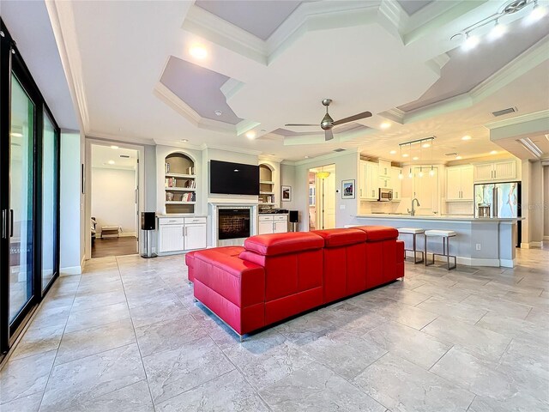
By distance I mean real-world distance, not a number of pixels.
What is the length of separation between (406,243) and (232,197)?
4.24 meters

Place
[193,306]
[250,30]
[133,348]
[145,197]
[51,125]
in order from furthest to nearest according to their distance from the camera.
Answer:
[145,197], [51,125], [193,306], [250,30], [133,348]

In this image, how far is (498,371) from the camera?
5.47ft

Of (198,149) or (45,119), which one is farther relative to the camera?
(198,149)

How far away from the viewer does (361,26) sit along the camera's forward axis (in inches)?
80.0

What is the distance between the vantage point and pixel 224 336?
2.15 metres

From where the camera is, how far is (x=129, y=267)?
4.57 meters

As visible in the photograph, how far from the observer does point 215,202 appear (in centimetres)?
614

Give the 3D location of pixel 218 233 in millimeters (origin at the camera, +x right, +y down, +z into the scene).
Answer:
(-1380, 664, 6254)

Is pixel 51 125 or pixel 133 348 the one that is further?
pixel 51 125

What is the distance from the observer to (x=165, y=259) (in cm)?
524

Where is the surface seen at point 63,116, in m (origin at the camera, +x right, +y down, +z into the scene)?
(-2.87, -1.22, 3.45)

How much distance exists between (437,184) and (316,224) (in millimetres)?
4189

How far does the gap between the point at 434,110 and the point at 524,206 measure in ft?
16.5

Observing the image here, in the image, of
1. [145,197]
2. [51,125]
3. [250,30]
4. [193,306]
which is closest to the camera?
[250,30]

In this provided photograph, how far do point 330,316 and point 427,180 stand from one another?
7.46 m

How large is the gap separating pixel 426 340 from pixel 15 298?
145 inches

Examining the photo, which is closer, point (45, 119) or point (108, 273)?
point (45, 119)

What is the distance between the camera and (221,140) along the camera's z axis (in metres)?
5.79

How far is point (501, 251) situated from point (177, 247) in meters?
6.34

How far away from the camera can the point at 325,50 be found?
2.34 metres

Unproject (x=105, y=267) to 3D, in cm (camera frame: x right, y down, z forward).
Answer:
(-301, 110, 455)

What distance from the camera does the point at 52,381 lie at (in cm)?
158
